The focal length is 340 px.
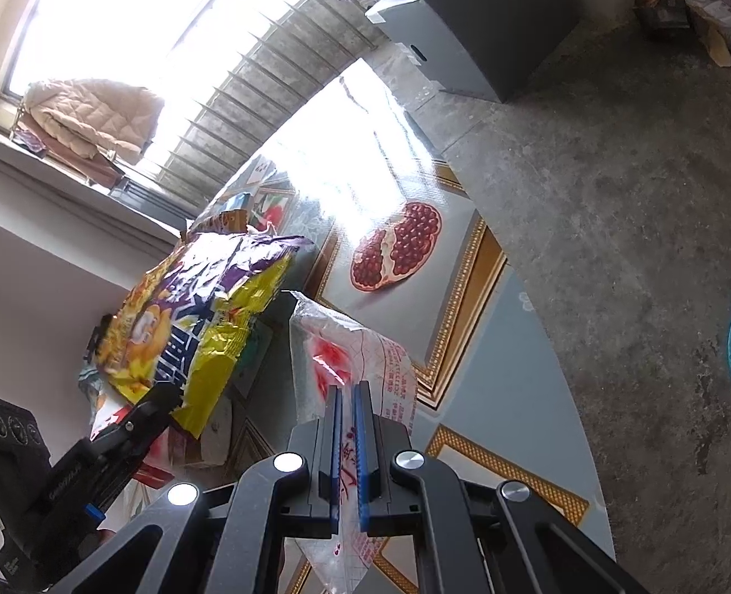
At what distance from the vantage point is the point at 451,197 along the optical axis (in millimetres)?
179

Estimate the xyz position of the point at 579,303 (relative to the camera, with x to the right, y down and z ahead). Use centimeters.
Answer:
(38.8, 0.7, 53.5)

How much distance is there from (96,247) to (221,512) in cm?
157.5

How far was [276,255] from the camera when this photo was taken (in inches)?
8.48

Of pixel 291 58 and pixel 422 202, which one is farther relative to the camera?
pixel 291 58

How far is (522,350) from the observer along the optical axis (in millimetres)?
120

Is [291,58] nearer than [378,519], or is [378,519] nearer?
[378,519]

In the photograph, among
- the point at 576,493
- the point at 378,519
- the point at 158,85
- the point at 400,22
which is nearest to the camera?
the point at 378,519

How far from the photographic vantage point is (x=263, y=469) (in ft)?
0.239

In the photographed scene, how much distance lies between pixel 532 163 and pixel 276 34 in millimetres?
1925

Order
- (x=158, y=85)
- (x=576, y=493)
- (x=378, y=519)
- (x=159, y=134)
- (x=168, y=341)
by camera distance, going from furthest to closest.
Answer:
1. (x=159, y=134)
2. (x=158, y=85)
3. (x=168, y=341)
4. (x=576, y=493)
5. (x=378, y=519)

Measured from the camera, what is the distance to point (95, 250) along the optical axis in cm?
112.7

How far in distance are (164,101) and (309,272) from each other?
211.7 centimetres

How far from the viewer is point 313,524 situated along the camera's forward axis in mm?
63

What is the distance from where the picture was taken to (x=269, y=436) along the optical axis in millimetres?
194

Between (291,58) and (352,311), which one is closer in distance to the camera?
(352,311)

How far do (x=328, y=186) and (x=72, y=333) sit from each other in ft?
5.316

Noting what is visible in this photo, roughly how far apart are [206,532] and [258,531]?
0.019 m

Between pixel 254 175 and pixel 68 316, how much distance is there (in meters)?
1.379

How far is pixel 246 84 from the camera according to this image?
1.904 m

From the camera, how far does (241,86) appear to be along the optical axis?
6.258ft

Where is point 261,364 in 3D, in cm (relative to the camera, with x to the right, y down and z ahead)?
(-7.3, 4.7, 23.1)

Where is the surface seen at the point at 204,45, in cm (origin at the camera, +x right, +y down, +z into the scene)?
(-101.0, -166.4, 160.7)
